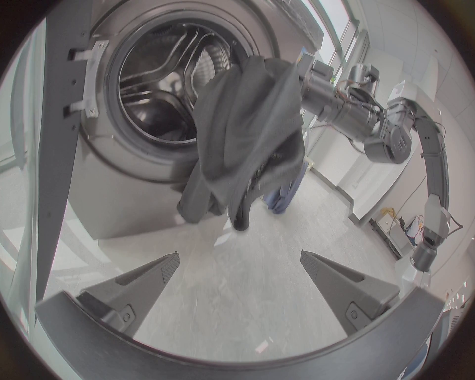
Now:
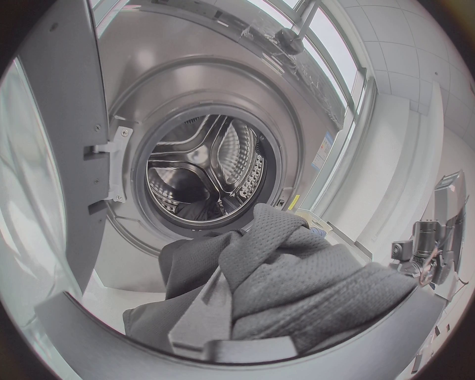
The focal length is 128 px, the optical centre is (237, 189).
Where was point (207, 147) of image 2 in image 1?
[180, 75]
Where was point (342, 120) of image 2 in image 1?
[319, 40]
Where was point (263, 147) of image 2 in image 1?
[237, 55]
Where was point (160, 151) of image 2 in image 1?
[131, 84]
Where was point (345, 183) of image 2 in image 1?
[329, 128]
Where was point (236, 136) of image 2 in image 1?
[210, 61]
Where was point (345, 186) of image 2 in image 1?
[329, 131]
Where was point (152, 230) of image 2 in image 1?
[127, 144]
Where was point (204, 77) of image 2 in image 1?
out of view
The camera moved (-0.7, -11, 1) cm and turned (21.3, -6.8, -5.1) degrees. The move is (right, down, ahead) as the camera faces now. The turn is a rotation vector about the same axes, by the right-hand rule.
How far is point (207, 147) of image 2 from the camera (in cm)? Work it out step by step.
Same point in image 1: (180, 75)
Lens distortion: too large to triangulate
Estimated depth ≈ 46.9 cm
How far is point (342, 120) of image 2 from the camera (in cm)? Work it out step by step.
Same point in image 1: (319, 40)
Lens distortion: too large to triangulate
Estimated depth ≈ 28.6 cm
